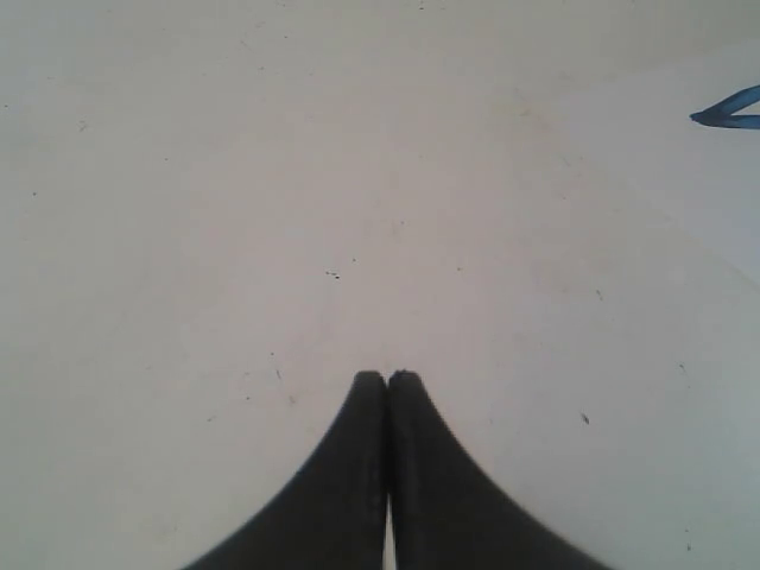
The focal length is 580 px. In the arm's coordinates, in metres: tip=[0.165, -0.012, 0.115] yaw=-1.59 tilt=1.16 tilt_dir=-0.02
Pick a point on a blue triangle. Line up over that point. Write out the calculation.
Blue triangle: pixel (730, 109)
Where the gripper would land: below the image
Gap right in the image ≈ 0.258 m
Gap up in the image ≈ 0.323 m
Image right, in the arm's axes = (cos(yaw), sin(yaw)) = (cos(-1.59), sin(-1.59)) = (-0.019, -1.000)
Image up, in the arm's axes = (-sin(yaw), cos(yaw)) = (1.000, -0.019)
Move = gap right × image right + gap up × image up = 0.258 × (-0.019, -1.000) + 0.323 × (1.000, -0.019) = (0.318, -0.264) m
New position = tip + move = (0.165, -0.012) + (0.318, -0.264) = (0.483, -0.276) m
Distance to move = √(0.318² + (-0.264)²) = 0.413 m
Lined up before moving (within 0.02 m)? 0.413 ≥ 0.02, so no
